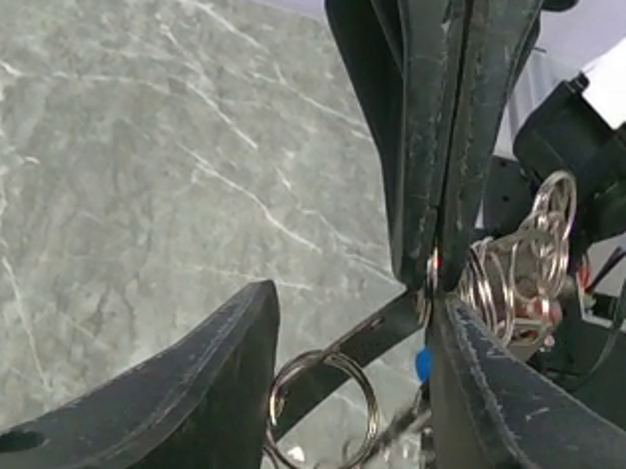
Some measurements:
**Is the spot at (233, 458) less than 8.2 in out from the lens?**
yep

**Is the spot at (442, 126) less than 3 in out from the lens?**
nope

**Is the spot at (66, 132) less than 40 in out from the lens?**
yep

